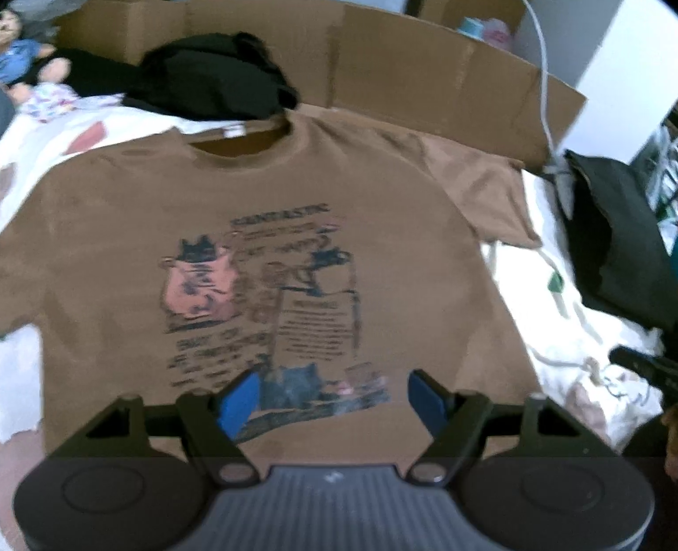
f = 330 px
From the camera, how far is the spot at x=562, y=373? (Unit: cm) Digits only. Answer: 33.5
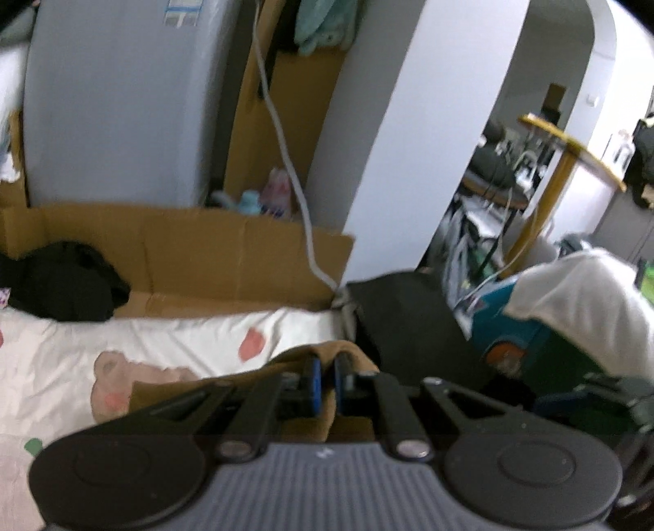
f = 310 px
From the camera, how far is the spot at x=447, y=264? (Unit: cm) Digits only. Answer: 73.4
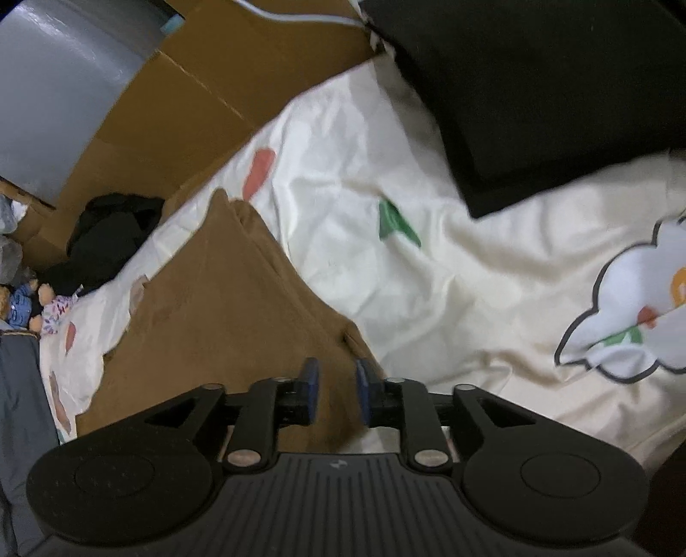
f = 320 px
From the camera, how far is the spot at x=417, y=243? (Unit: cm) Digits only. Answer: 22.4
